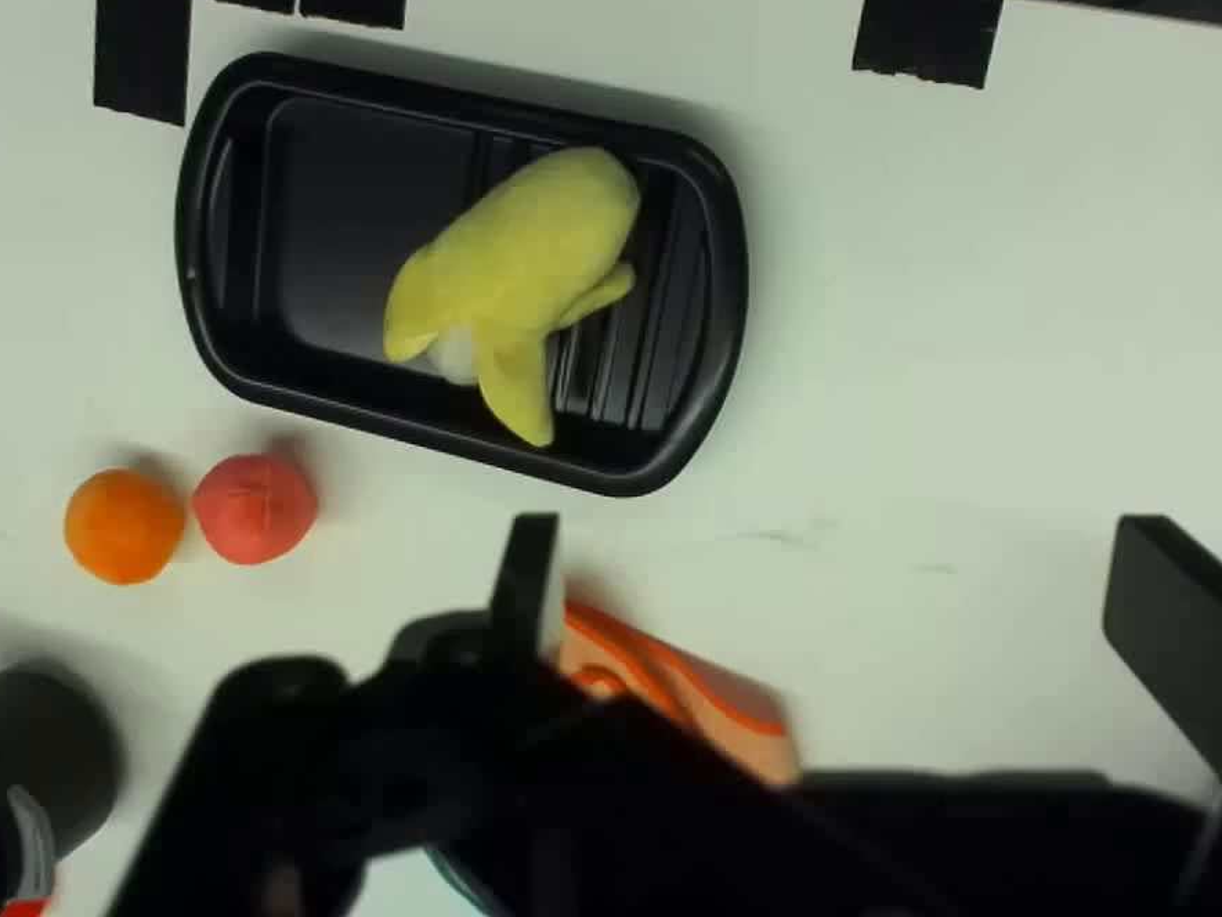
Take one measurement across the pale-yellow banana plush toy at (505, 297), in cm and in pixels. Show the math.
Actual size ≈ 11.0 cm
Edges: (461, 382), (583, 148)
Apparent size = √((583 - 461)² + (382 - 148)²) = 264 px
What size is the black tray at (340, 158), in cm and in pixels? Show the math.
Actual size ≈ 25.4 cm
Edges: (177, 221), (741, 333)
Apparent size = √((741 - 177)² + (333 - 221)²) = 575 px
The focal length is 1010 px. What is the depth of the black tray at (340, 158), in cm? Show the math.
Distance = focal length · actual size / apparent size = 1010 · 25.4 / 575 = 44.6 cm
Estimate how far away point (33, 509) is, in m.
0.554
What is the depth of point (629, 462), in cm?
42.9
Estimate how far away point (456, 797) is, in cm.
11.7
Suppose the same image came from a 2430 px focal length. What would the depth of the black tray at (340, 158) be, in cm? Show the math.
Distance = focal length · actual size / apparent size = 2430 · 25.4 / 575 = 107.3 cm
